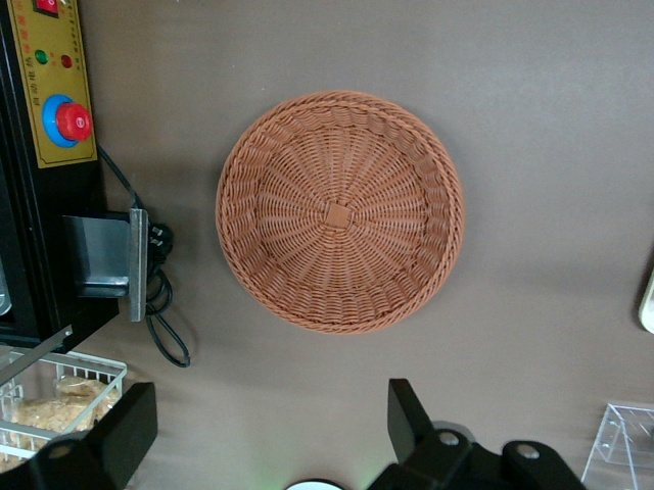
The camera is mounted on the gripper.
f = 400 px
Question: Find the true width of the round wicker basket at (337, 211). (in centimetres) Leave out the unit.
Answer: 28.8

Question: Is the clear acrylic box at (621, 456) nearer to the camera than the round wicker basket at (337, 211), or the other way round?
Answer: round wicker basket

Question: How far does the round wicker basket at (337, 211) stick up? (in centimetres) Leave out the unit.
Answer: 5.8

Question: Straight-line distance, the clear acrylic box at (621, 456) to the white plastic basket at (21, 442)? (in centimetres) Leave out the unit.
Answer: 84.5

